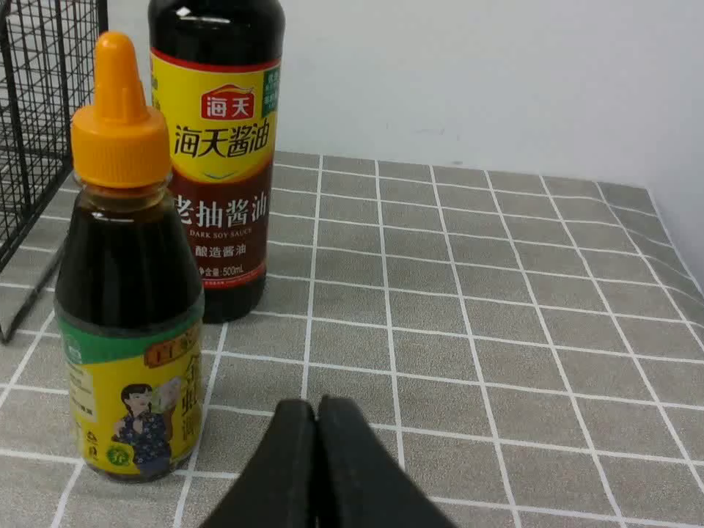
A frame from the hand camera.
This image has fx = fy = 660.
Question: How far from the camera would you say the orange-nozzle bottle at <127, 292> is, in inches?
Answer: 9 in

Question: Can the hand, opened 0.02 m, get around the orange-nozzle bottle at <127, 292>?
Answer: No

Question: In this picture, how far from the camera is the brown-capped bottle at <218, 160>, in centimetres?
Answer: 32 cm

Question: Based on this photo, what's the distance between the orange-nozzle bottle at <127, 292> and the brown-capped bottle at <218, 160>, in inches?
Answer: 4 in

